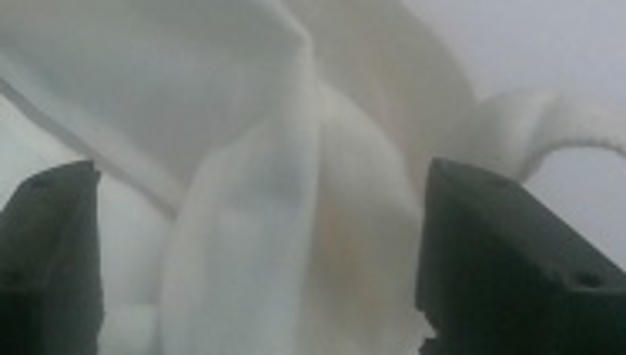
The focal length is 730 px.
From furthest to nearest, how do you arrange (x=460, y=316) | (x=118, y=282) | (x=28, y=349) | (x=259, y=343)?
1. (x=118, y=282)
2. (x=259, y=343)
3. (x=460, y=316)
4. (x=28, y=349)

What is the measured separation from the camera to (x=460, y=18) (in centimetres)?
31.6

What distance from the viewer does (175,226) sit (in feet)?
0.66

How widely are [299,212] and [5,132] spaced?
0.11 m

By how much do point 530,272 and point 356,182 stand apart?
0.256 ft

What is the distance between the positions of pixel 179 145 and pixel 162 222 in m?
0.02

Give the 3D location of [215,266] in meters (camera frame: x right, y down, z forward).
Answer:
(-0.022, 0.020, 0.162)

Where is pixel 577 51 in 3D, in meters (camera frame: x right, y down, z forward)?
(0.104, -0.051, 0.313)

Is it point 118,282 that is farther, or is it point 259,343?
point 118,282

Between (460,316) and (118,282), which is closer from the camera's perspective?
(460,316)

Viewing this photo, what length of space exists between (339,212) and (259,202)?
1.8cm

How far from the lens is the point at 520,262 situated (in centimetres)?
8.1

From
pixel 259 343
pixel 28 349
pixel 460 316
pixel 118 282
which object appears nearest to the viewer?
pixel 28 349

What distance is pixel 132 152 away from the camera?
8.26 inches

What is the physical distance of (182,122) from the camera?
200 mm

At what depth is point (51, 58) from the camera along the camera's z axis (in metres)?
0.21

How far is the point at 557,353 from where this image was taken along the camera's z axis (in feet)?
0.25

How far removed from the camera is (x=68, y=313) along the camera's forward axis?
77 mm

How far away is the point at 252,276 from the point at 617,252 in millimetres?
144

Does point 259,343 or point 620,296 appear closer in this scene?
point 620,296

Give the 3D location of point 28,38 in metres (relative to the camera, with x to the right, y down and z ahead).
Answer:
(-0.087, -0.043, 0.212)

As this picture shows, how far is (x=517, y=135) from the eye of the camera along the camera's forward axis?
0.11 meters
